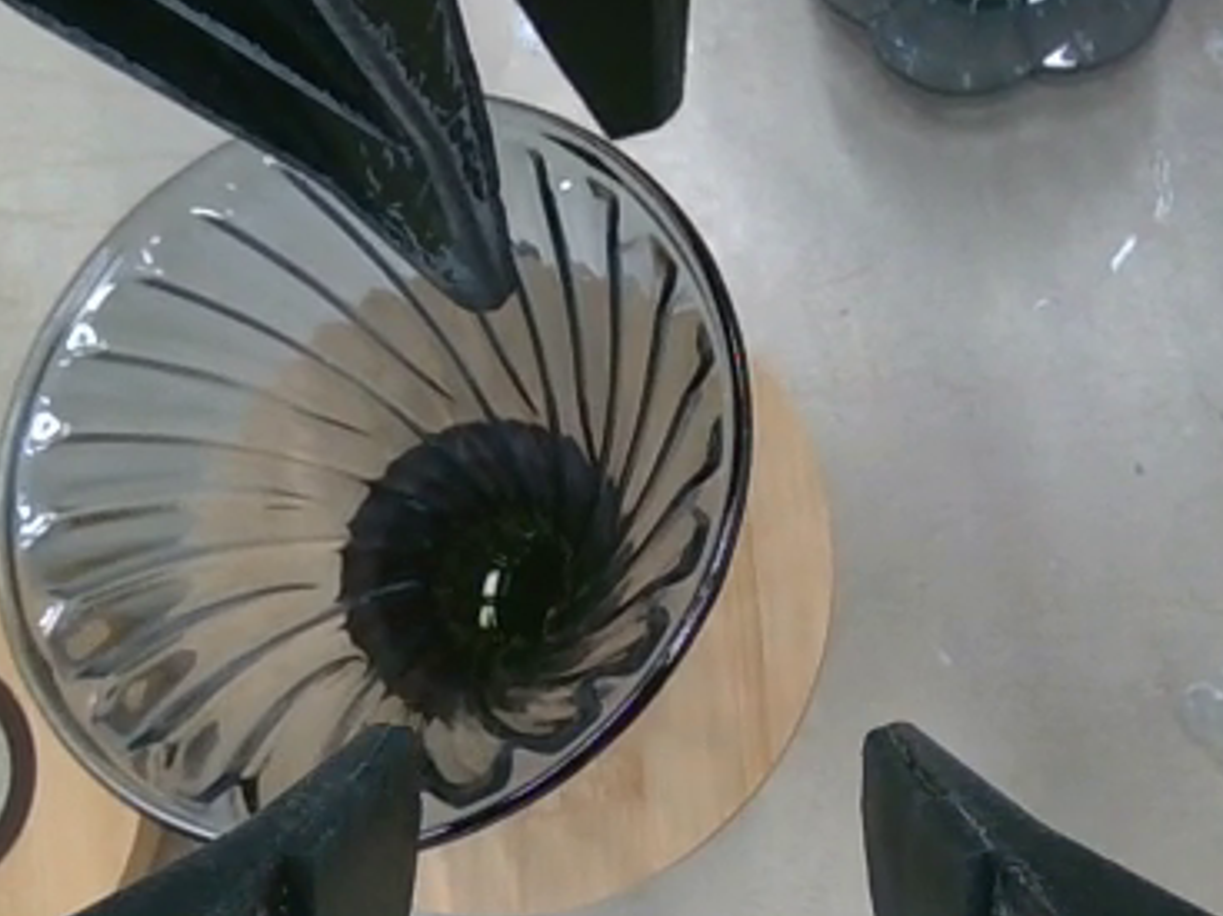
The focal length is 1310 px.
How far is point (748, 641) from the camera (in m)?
0.22
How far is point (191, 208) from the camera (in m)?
0.19
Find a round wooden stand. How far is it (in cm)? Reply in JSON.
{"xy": [704, 744], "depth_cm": 22.3}
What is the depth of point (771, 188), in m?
0.33
